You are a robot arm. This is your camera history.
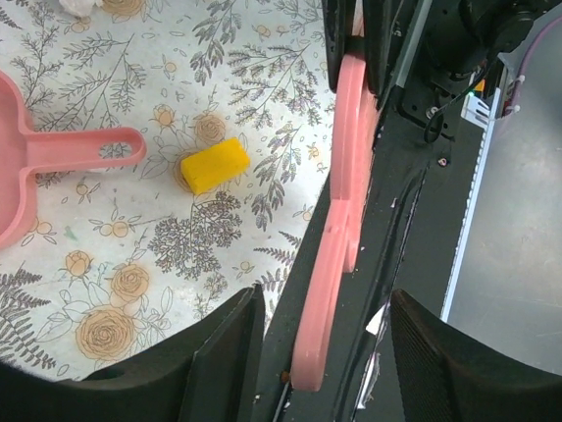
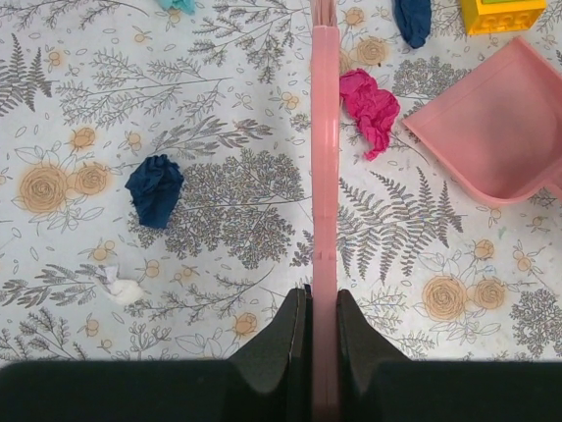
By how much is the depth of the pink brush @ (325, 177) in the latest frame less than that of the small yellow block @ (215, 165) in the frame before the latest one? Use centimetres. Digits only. 19.0
